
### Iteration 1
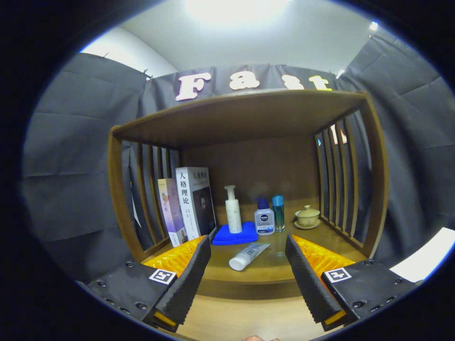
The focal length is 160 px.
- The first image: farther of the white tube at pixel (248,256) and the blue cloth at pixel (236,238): the blue cloth

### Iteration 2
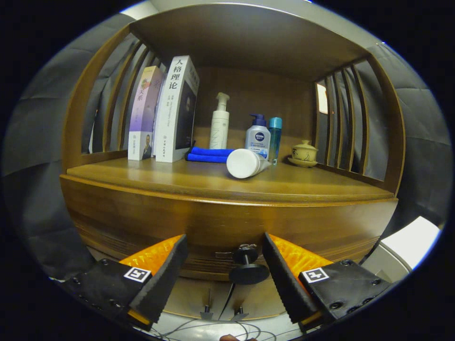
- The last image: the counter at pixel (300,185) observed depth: 185 mm
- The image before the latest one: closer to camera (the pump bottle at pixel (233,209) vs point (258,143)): the pump bottle at pixel (233,209)
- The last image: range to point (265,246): 128 mm
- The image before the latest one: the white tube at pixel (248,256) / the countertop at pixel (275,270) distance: 70 mm
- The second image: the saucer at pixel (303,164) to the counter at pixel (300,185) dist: 223 mm
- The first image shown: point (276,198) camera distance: 442 mm
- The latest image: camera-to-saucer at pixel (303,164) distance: 378 mm
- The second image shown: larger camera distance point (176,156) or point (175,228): point (176,156)
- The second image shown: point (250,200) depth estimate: 143 mm
